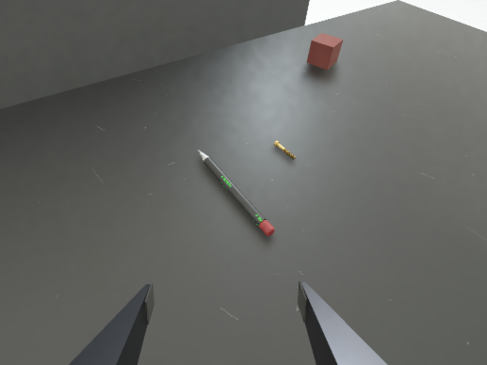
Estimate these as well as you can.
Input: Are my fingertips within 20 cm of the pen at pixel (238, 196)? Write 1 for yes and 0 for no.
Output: 1
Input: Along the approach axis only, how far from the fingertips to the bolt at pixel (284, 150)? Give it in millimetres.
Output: 202 mm forward.
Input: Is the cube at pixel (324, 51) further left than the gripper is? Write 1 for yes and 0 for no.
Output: 0
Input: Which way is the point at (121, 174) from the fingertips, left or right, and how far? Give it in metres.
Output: About 0.101 m left, I think.
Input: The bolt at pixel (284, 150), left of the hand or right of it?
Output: Right, judging by the image.
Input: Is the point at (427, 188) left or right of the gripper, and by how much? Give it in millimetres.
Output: I'd say 199 mm right.
